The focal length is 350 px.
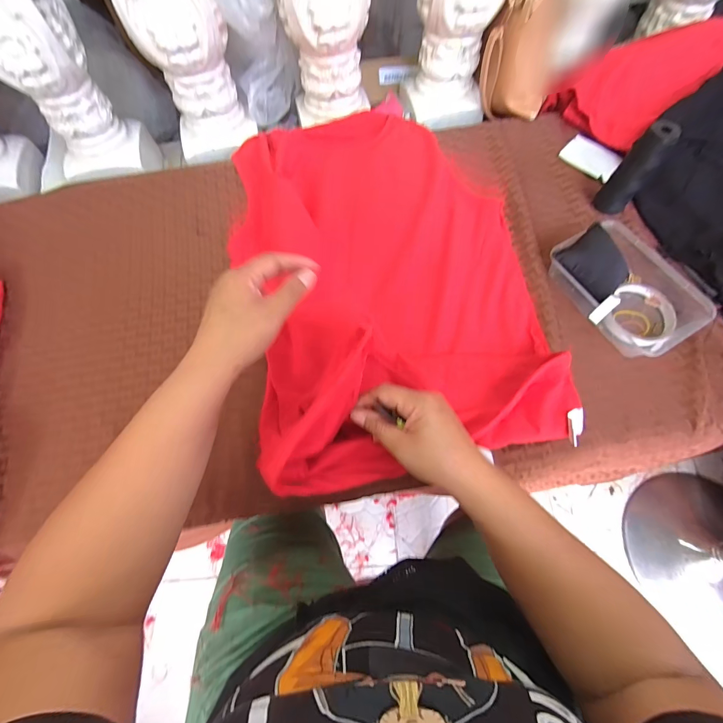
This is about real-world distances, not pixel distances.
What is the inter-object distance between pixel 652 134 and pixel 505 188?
6.74 inches

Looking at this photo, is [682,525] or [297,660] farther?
[682,525]

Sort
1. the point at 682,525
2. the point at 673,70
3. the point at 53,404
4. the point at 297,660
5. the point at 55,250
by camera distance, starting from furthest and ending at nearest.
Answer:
the point at 682,525 → the point at 673,70 → the point at 55,250 → the point at 53,404 → the point at 297,660

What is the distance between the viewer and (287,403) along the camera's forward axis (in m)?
0.383

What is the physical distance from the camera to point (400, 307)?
0.442m

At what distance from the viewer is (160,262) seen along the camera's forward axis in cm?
47.3

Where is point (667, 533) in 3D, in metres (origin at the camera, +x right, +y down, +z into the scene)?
(0.776, 0.435, 0.894)

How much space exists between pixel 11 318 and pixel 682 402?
82.5 centimetres

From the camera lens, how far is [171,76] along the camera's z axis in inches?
20.53

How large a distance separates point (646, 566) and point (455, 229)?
3.317 ft

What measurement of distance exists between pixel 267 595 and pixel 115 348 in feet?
1.128

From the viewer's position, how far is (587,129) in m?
0.571

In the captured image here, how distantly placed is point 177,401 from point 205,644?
0.344 meters

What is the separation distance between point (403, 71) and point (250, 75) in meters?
0.333

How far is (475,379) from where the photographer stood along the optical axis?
405mm

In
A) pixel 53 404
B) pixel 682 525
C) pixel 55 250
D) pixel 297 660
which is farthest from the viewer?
pixel 682 525

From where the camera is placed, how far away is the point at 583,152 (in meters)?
0.568

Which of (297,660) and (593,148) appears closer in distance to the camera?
(297,660)

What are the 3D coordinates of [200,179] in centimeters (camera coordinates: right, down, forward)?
(-24.1, -27.1, 52.7)

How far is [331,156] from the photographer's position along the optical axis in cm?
52.3

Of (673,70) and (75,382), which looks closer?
(75,382)

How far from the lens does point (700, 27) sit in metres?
0.548

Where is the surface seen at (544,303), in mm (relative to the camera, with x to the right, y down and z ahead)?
(233, -74, 450)
